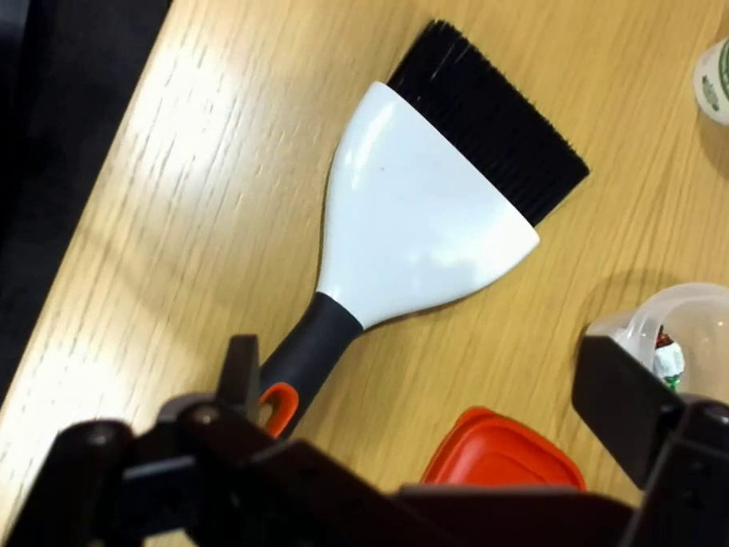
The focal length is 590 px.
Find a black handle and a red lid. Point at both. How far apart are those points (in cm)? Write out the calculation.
Black handle: pixel (298, 366), depth ≈ 34.1 cm
Red lid: pixel (495, 454), depth ≈ 38.9 cm
Gap across the image ≈ 14.4 cm
Depth gap = 38.9 - 34.1 = 4.8 cm
Straight-line distance = sqrt(gap across the image^2 + depth gap^2) = sqrt(14.4^2 + 4.8^2) = 15.2 cm
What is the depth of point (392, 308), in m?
0.366
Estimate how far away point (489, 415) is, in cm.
39.1
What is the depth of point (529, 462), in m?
0.396
